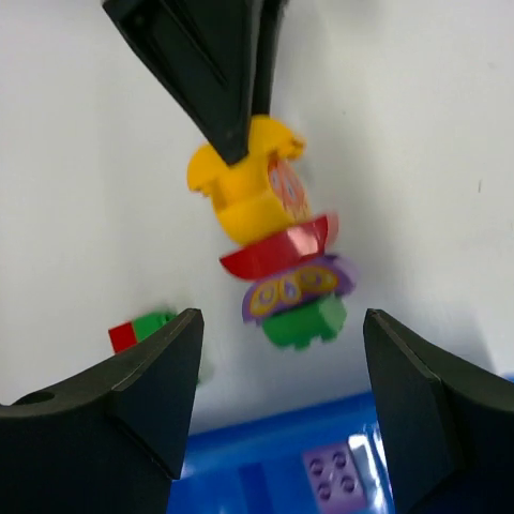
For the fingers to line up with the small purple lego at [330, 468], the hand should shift 0.030 m to the right.
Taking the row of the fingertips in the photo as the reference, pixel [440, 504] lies below it.
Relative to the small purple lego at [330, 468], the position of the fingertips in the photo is higher.
